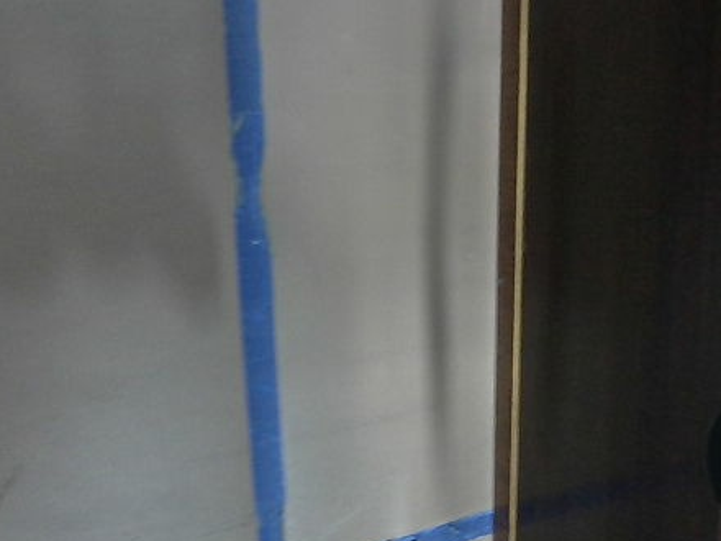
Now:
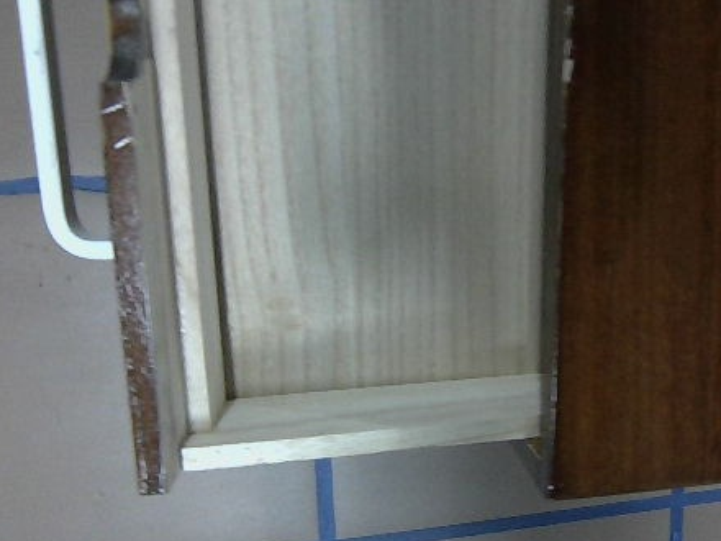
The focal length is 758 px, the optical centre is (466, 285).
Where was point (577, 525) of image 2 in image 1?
out of view
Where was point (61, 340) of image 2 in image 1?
out of view
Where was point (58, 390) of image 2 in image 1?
out of view
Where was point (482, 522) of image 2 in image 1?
out of view
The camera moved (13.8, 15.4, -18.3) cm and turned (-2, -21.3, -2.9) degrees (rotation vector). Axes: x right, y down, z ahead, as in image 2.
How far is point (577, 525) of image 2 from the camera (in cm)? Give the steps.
In image 1: out of view, so can't triangulate
Depth ≈ 52.8 cm
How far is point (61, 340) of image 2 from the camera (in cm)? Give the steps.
In image 1: out of view, so can't triangulate
Depth ≈ 43.7 cm
